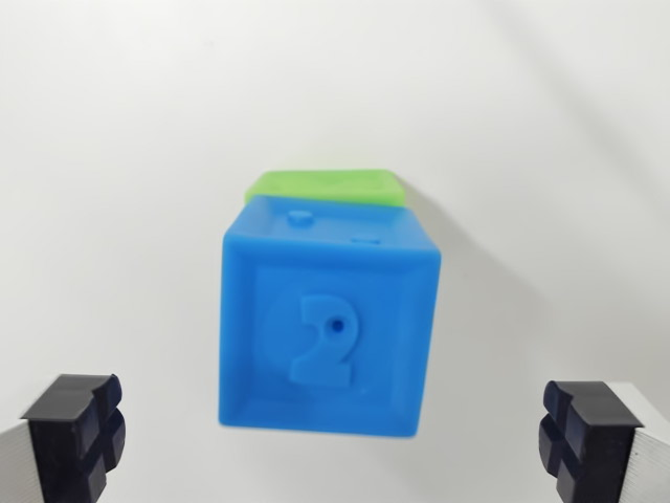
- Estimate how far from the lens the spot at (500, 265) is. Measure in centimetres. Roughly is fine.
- 23 cm.
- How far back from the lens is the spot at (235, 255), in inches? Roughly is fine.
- 5 in.
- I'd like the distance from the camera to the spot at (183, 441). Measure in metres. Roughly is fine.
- 0.26 m.
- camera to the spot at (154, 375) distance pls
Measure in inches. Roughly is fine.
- 10 in.
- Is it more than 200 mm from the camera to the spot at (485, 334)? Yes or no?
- Yes.
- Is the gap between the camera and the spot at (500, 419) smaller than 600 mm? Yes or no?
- Yes.
